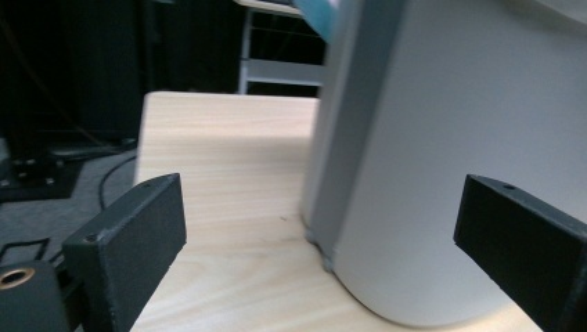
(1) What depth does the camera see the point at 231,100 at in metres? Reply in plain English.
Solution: I'd estimate 0.486 meters.
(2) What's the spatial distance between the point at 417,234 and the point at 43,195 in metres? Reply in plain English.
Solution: That's roughly 1.379 meters.
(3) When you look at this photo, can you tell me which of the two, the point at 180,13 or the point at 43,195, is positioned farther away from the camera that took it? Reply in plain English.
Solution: The point at 180,13 sits farther back.
